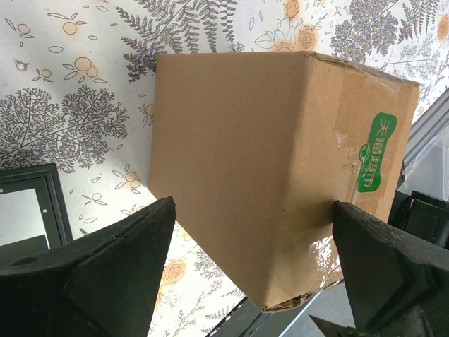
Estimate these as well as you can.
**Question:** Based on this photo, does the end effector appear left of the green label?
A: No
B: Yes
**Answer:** B

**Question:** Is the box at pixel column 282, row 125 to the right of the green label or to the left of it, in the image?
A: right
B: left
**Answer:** B

